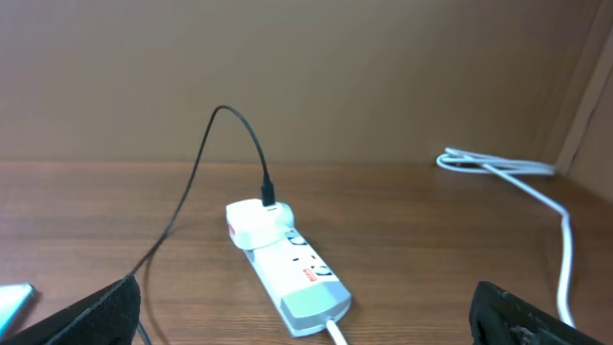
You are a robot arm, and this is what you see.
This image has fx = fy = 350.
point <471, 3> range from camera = 0.546m.
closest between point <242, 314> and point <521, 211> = Point <242, 314>.
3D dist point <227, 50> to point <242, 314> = 0.409m.
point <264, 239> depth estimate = 0.365m.
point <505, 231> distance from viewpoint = 0.466m.
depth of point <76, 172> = 0.571m.
